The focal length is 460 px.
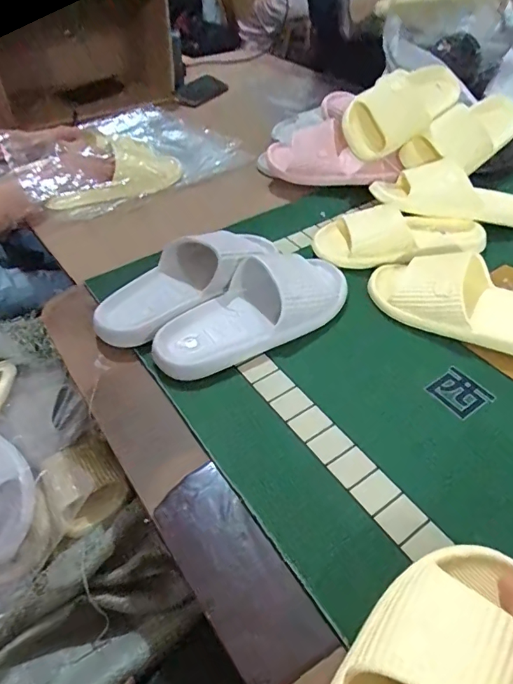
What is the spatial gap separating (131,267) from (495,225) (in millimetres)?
558

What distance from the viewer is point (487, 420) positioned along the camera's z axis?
479mm

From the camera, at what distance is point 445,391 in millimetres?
505

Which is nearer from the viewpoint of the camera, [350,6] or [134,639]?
[134,639]

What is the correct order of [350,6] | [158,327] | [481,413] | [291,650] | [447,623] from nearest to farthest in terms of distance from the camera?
[447,623]
[291,650]
[481,413]
[158,327]
[350,6]

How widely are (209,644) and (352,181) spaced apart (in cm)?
70.0

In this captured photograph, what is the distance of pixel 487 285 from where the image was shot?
1.868 ft

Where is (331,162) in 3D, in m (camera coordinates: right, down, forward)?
(0.136, -0.326, 0.833)

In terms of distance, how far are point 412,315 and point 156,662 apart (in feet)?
1.565

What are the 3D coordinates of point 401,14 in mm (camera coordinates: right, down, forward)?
(367, -826, 1156)

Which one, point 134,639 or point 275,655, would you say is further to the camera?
point 134,639

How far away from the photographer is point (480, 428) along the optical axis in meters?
0.476

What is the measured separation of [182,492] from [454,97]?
2.731ft

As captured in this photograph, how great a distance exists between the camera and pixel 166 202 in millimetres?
908

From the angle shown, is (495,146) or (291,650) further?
(495,146)

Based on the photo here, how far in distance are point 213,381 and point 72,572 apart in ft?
0.835

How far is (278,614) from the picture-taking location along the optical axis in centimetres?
34.9

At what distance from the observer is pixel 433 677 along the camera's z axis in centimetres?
27.5

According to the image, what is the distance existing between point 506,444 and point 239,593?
302 mm

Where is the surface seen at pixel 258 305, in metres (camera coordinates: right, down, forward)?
(0.002, -0.045, 0.557)

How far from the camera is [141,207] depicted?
0.872 meters

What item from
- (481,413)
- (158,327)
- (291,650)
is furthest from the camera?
(158,327)

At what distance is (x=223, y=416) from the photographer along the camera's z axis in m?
0.480
